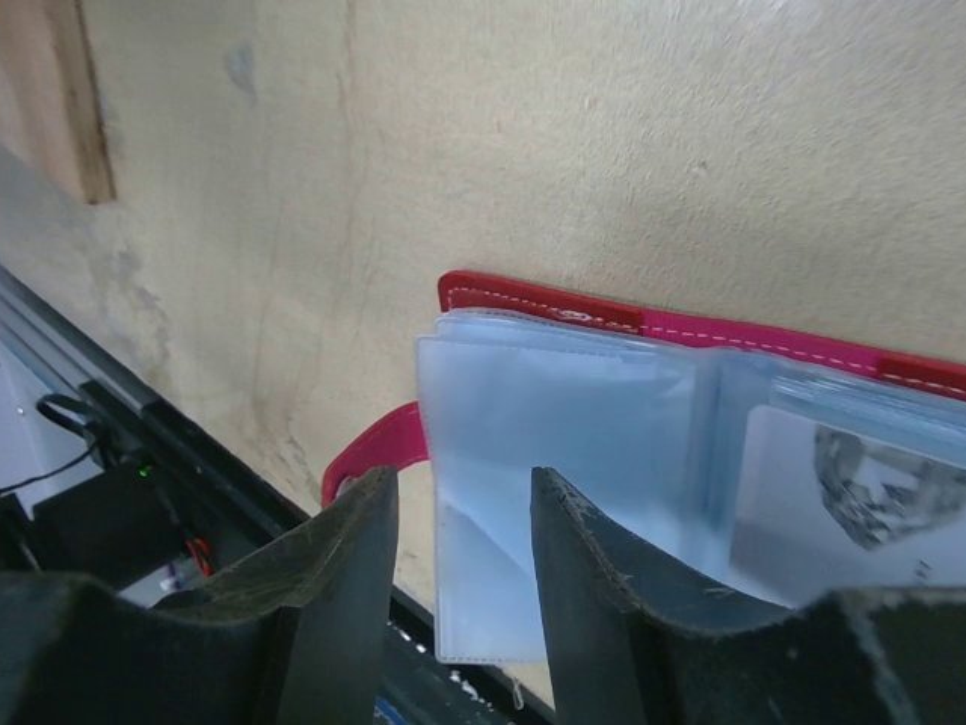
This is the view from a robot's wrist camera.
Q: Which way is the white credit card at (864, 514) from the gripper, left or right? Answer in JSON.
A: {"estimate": "right"}
